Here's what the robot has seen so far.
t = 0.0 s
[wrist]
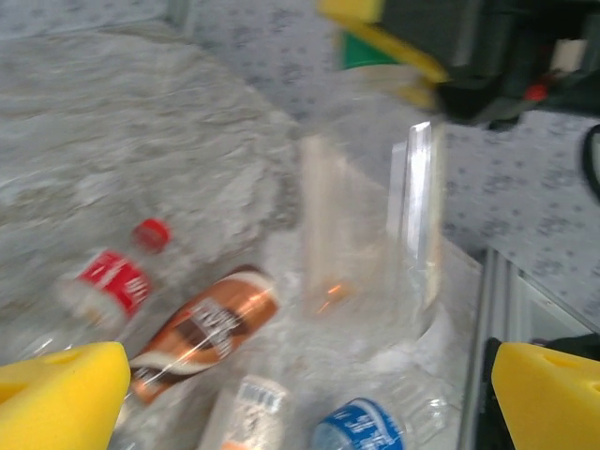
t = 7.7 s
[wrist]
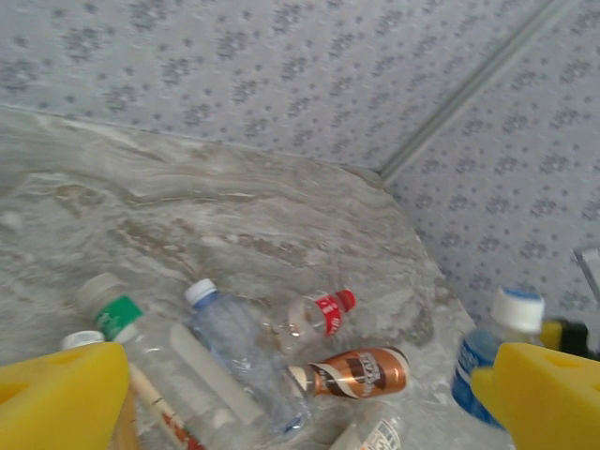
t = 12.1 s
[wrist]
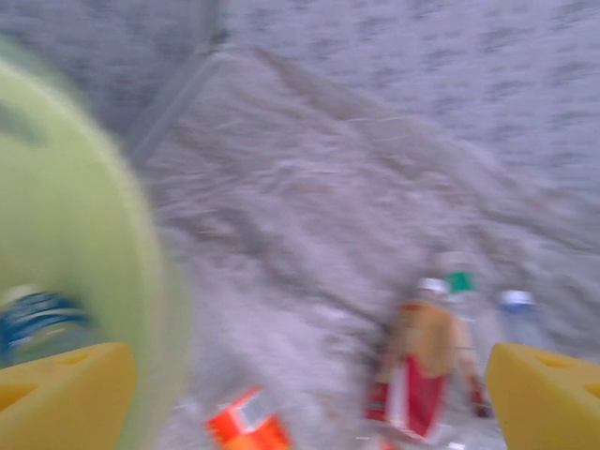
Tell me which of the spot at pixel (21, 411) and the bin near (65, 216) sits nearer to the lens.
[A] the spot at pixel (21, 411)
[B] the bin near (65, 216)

A

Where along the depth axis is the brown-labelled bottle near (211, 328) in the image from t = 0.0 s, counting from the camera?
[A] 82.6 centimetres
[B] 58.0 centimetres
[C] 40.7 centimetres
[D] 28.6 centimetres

D

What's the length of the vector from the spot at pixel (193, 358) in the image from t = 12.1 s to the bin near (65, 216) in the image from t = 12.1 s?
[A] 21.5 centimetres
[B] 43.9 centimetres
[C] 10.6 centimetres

A

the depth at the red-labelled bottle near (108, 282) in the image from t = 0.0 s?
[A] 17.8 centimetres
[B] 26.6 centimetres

B

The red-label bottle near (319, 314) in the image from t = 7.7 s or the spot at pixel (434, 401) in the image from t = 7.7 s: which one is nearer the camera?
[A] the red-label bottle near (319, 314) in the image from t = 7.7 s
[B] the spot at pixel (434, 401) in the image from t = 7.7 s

A

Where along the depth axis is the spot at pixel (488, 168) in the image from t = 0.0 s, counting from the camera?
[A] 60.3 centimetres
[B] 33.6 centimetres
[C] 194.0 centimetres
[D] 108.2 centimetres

A

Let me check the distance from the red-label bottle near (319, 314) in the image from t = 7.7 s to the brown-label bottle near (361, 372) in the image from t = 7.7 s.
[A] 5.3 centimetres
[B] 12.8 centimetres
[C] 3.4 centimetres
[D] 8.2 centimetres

D

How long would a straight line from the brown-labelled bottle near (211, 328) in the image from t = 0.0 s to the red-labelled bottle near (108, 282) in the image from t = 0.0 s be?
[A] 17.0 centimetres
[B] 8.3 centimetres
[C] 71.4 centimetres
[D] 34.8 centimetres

B

